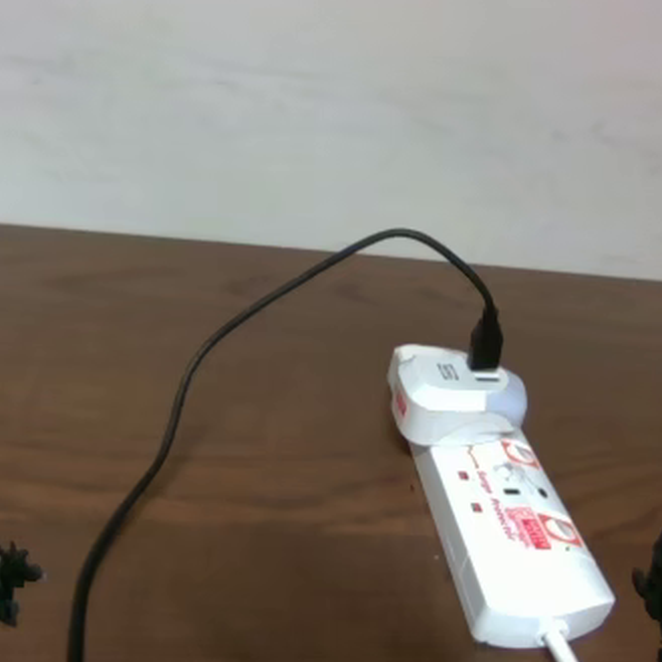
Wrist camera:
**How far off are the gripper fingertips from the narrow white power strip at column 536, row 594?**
I estimate 21.7 centimeters.

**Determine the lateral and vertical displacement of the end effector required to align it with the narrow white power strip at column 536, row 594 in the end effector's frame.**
Shift 9.6 centimeters right and 13.9 centimeters down.

